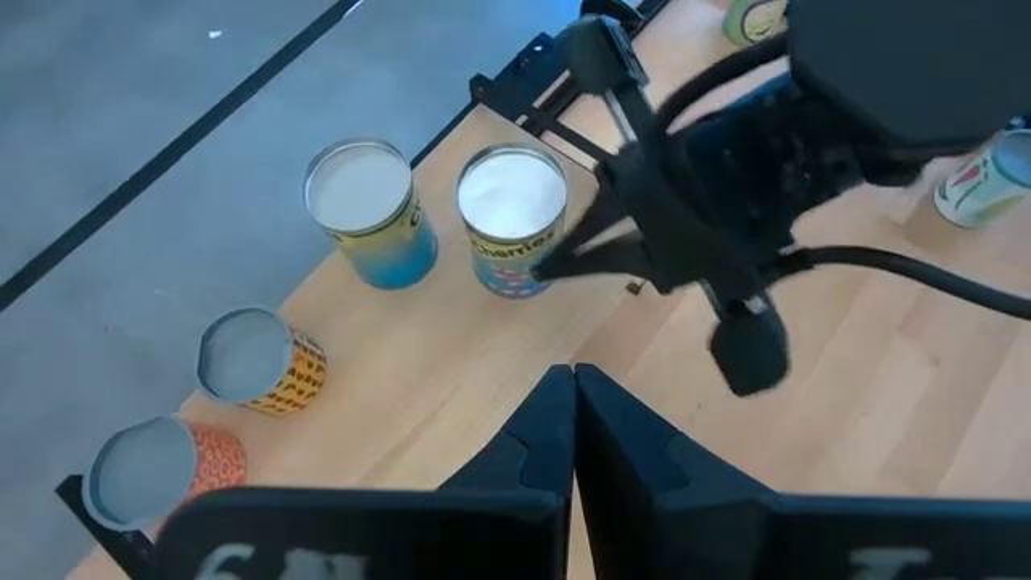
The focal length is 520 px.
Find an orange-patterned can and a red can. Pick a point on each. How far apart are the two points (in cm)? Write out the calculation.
Orange-patterned can: pixel (258, 361), depth ~ 32.4 cm
Red can: pixel (158, 469), depth ~ 30.1 cm
Offset in the image plane ~ 7.7 cm
Depth offset = 32.4 - 30.1 = 2.3 cm
Total distance = sqrt(offset in the image plane**2 + depth offset**2) = sqrt(7.7**2 + 2.3**2) = 8.0 cm
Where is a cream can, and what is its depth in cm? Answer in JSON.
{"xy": [514, 221], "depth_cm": 29.3}
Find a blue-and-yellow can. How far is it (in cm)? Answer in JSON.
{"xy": [369, 213], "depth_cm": 31.3}
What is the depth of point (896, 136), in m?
0.13
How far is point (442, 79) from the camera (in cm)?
173.9
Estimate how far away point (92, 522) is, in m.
0.31
